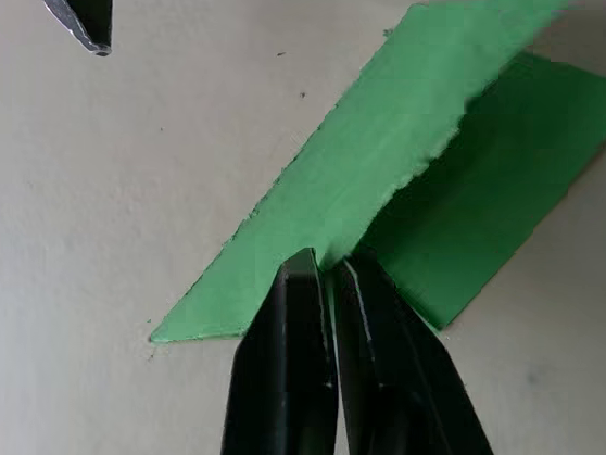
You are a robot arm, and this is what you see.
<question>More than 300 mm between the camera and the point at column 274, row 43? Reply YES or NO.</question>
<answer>NO</answer>
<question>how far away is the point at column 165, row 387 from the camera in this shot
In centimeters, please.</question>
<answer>14.8</answer>
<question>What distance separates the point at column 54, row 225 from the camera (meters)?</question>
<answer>0.193</answer>
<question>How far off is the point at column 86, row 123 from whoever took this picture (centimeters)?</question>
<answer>20.2</answer>
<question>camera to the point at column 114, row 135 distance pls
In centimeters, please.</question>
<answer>19.6</answer>
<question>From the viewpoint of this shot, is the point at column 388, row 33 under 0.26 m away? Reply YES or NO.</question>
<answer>YES</answer>
